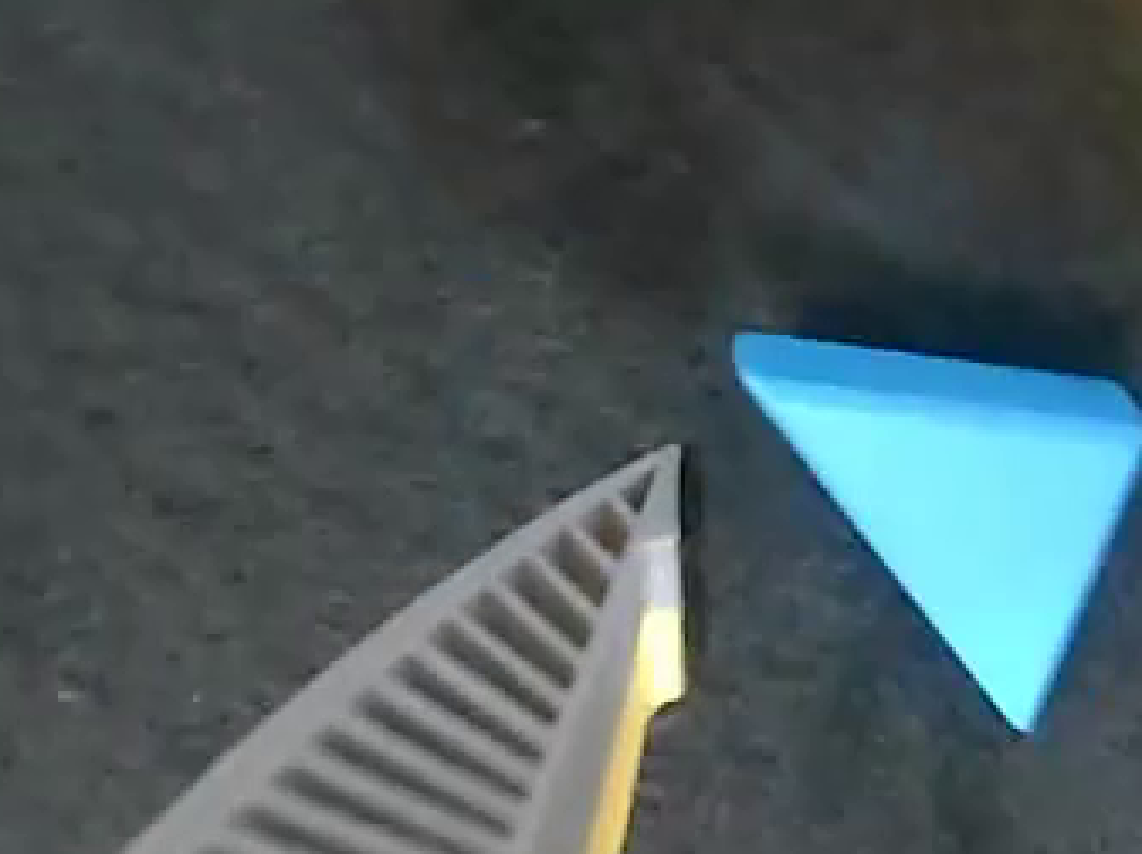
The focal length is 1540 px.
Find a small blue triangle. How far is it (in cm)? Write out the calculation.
Pixel: (977, 476)
Opposite edges: (868, 544), (1081, 376)
Size in pixels = √((1081 − 868)² + (544 − 376)²) = 271 px
Actual size ≈ 2.3 cm
Depth = focal length × actual size ÷ size in pixels = 1540 × 2.3 ÷ 271 = 13.1 cm
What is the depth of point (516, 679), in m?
0.100
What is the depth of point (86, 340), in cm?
13.3
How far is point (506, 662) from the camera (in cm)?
10.1
